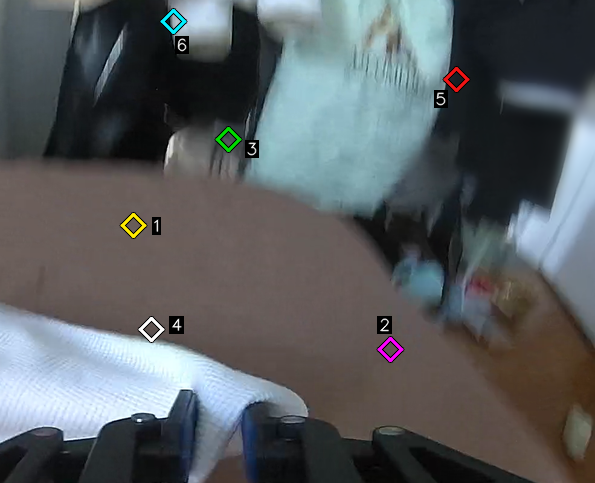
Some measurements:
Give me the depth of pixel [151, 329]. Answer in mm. about 293 millimetres
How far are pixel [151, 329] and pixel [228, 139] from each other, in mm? about 675 millimetres
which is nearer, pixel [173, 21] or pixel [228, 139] pixel [173, 21]
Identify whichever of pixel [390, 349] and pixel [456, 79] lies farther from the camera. pixel [456, 79]
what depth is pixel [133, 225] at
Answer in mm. about 402 millimetres
